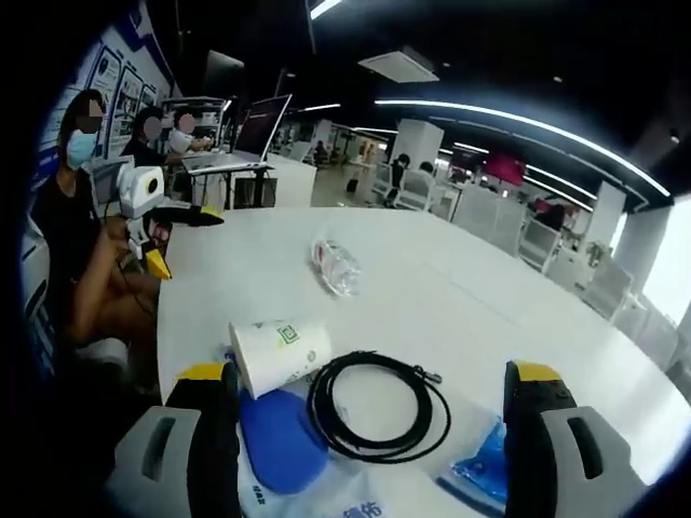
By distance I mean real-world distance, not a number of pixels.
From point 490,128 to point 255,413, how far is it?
530.7 centimetres

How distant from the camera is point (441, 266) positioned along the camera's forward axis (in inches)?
23.42

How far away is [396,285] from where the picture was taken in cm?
45.2

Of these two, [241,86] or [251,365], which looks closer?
[251,365]

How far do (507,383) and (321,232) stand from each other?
1.867ft

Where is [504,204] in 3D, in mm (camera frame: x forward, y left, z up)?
(1345, -937, 403)

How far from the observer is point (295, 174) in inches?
77.41

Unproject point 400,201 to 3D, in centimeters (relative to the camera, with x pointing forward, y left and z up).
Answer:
(315.3, -44.3, 87.6)

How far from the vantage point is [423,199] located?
2.996 m

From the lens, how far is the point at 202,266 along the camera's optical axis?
1.119ft

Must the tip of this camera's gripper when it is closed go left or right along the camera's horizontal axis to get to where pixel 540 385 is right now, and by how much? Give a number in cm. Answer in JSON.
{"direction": "right", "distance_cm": 6.1}

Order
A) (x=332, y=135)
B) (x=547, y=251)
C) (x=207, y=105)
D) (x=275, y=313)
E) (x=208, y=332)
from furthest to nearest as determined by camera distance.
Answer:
(x=332, y=135) → (x=207, y=105) → (x=547, y=251) → (x=275, y=313) → (x=208, y=332)

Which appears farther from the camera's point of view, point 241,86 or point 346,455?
point 241,86

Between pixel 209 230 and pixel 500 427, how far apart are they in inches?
25.48

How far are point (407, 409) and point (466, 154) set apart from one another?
422.2cm

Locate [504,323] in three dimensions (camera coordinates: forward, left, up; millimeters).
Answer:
(413, -288, -128)

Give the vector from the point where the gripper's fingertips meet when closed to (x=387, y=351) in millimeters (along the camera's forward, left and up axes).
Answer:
(165, -13, -64)

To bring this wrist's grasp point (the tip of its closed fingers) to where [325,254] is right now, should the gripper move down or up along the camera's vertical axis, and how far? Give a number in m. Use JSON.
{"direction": "up", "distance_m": 0.071}

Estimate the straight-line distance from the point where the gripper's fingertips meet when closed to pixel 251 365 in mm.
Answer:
105

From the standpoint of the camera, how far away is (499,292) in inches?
21.00

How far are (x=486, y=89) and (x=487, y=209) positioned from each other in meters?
2.818

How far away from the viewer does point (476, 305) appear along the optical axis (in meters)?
0.451

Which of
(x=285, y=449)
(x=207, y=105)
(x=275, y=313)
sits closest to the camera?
(x=285, y=449)

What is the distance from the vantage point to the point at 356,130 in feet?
16.114

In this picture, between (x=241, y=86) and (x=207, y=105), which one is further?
(x=207, y=105)

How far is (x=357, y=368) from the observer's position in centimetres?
25.4

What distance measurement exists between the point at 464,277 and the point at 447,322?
0.738 feet
